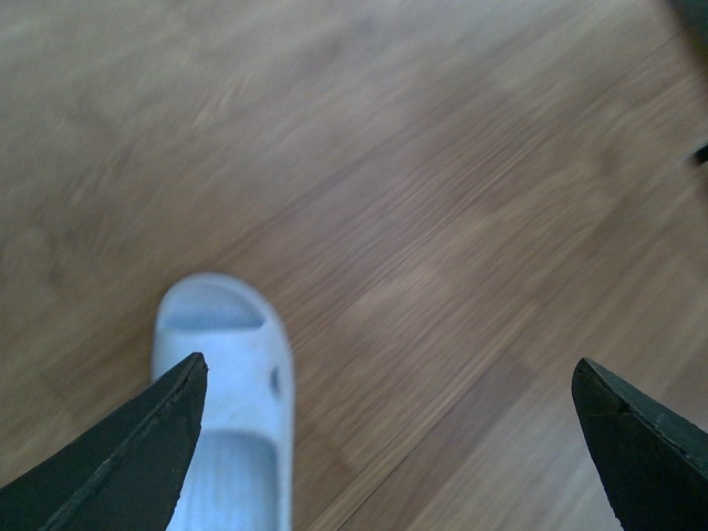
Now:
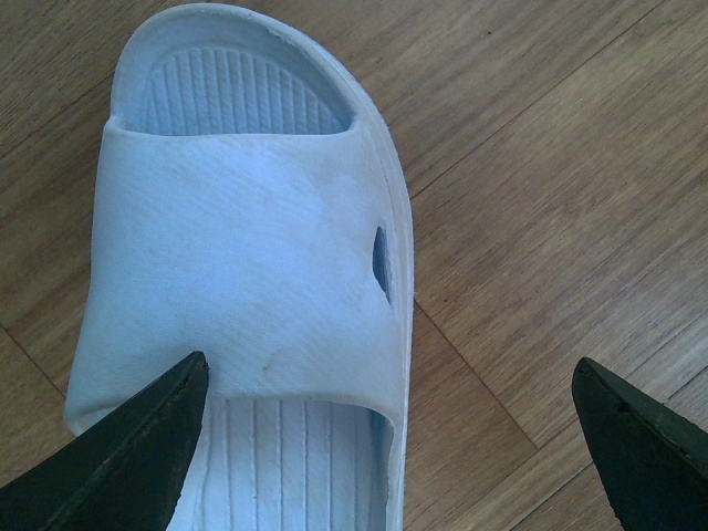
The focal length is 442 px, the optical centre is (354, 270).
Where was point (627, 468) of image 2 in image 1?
on the gripper
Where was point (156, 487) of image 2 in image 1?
on the gripper
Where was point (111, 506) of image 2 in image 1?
on the gripper
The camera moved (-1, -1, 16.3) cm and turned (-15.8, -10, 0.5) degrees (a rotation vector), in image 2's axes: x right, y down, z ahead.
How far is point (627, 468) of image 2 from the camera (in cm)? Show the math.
In image 1: it moves with the camera, so can't triangulate
Depth ≈ 8.1 cm
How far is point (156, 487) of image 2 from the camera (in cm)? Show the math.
In image 1: it moves with the camera, so can't triangulate
Depth ≈ 7.8 cm
